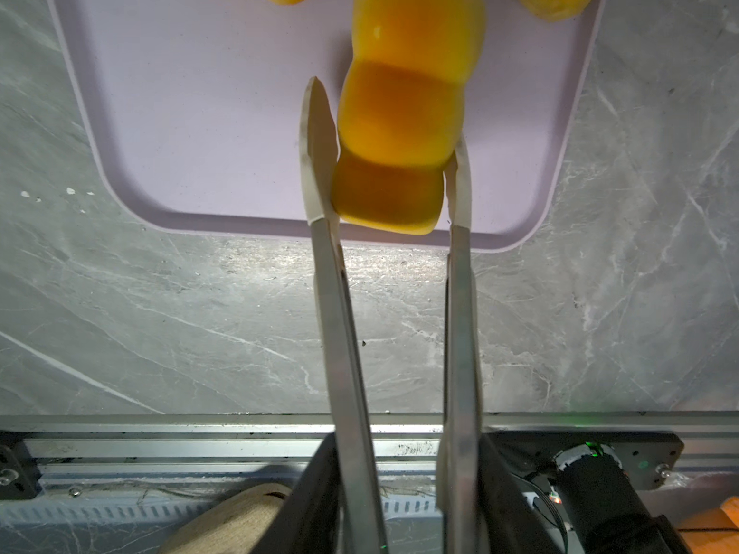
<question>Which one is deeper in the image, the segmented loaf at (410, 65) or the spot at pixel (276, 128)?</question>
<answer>the spot at pixel (276, 128)</answer>
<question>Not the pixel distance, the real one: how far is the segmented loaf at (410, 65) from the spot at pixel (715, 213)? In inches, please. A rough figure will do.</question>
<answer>10 inches</answer>
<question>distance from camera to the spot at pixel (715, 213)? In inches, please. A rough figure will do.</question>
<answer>8 inches</answer>
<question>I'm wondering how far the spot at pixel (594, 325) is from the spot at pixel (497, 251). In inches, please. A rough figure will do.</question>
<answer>5 inches</answer>
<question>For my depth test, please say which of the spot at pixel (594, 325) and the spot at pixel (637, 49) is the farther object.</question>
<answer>the spot at pixel (594, 325)</answer>
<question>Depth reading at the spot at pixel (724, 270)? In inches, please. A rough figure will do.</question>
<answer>9 inches</answer>
